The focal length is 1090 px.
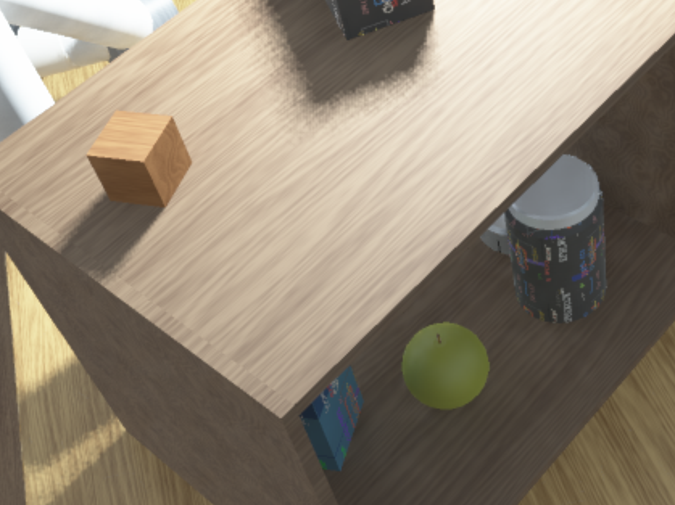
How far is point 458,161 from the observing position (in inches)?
25.27

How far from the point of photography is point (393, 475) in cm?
86.4

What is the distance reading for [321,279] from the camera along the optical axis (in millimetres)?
604

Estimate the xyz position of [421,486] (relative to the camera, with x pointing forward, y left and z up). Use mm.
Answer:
(852, -66, -185)

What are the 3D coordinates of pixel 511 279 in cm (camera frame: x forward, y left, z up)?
(97.0, -15.6, -2.4)

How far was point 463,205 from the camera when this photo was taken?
0.618 metres

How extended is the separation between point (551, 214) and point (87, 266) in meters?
0.361

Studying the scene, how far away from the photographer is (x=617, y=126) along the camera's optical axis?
916 millimetres

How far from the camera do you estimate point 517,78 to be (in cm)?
68.0

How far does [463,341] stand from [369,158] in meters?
0.251

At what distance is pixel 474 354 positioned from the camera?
0.857 m

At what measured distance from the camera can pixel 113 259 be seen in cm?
64.8

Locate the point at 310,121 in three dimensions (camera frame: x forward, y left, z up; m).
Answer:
(0.693, 0.017, 0.083)

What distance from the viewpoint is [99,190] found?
691 millimetres
